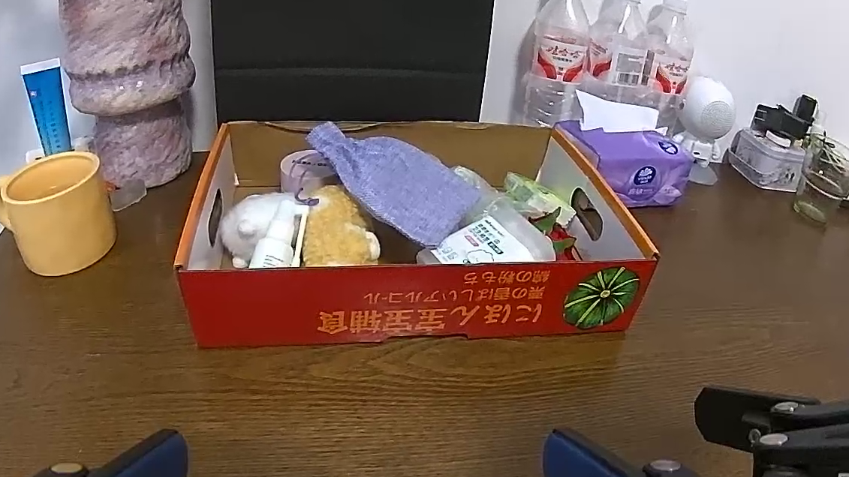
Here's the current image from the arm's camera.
Would choosing the yellow mug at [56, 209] be an error if the request was for whichever of the yellow mug and the plush toy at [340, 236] is further left in the image?
no
If you reflected this image in a mirror held along its bottom edge, would the reflection show the plush toy to the right or left of the yellow mug?
right
